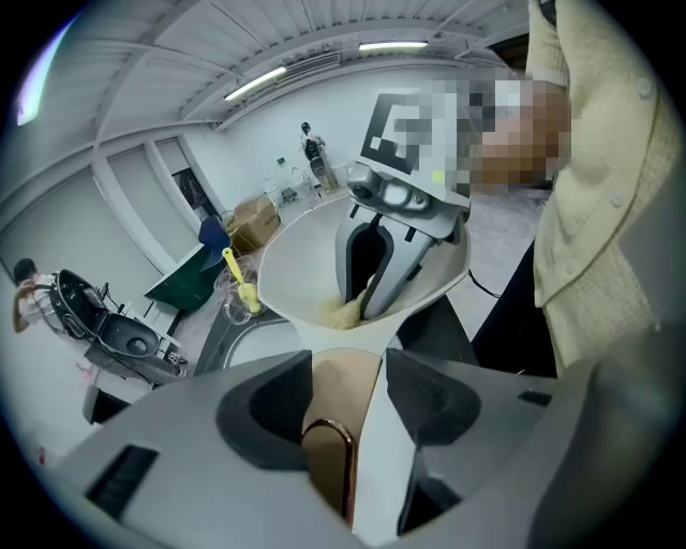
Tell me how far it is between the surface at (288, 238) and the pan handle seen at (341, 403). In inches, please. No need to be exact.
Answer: 11 inches
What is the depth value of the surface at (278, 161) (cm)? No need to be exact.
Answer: 356 centimetres
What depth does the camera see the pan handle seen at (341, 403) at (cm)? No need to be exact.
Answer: 9 centimetres
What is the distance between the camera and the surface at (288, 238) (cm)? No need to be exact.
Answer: 30 centimetres
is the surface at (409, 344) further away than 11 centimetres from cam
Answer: yes
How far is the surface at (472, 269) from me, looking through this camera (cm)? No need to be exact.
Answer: 112 centimetres
